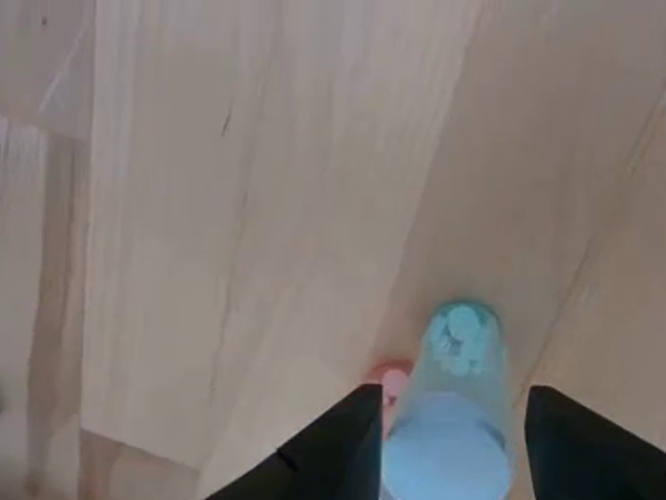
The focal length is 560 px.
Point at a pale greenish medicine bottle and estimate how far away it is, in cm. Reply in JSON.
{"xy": [445, 450], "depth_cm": 10.5}
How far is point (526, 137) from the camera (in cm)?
14.0
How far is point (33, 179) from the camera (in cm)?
16.6
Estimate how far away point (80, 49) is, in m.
0.147
